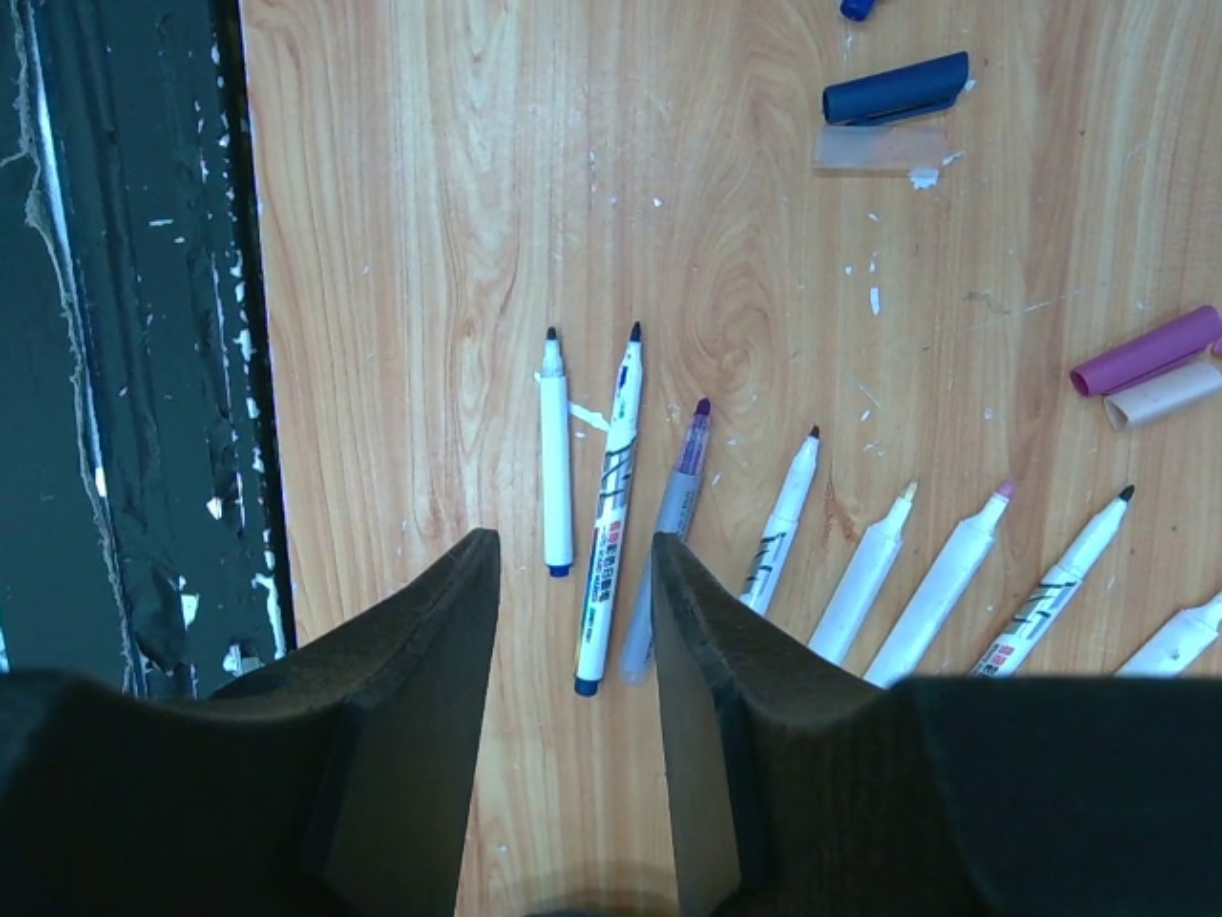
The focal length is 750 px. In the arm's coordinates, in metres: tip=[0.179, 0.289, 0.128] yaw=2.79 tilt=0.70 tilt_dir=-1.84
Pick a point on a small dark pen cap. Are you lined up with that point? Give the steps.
Small dark pen cap: pixel (927, 86)
Where the gripper would land if lowered vertically: (608, 457)
Gap right in the image ≈ 0.096 m
Gap up in the image ≈ 0.115 m
Image right, in the arm's axes = (cos(yaw), sin(yaw)) = (cos(2.79), sin(2.79)) = (-0.939, 0.344)
Image up, in the arm's axes = (-sin(yaw), cos(yaw)) = (-0.344, -0.939)
Move = gap right × image right + gap up × image up = 0.096 × (-0.939, 0.344) + 0.115 × (-0.344, -0.939) = (-0.130, -0.075) m
Goal = tip + move = (0.179, 0.289) + (-0.130, -0.075) = (0.049, 0.214) m
Distance to move = √((-0.130)² + (-0.075)²) = 0.150 m
Lined up (within 0.02 m)? 0.150 ≥ 0.02, so no
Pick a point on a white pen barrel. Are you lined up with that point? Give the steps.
White pen barrel: pixel (554, 390)
Where the gripper would land if lowered vertically: (608, 457)
Gap right in the image ≈ -0.019 m
Gap up in the image ≈ 0.022 m
Image right, in the arm's axes = (cos(yaw), sin(yaw)) = (cos(2.79), sin(2.79)) = (-0.939, 0.344)
Image up, in the arm's axes = (-sin(yaw), cos(yaw)) = (-0.344, -0.939)
Move = gap right × image right + gap up × image up = -0.019 × (-0.939, 0.344) + 0.022 × (-0.344, -0.939) = (0.010, -0.027) m
Goal = tip + move = (0.179, 0.289) + (0.010, -0.027) = (0.189, 0.262) m
Distance to move = √(0.010² + (-0.027)²) = 0.029 m
Lined up (within 0.02 m)? 0.029 ≥ 0.02, so no
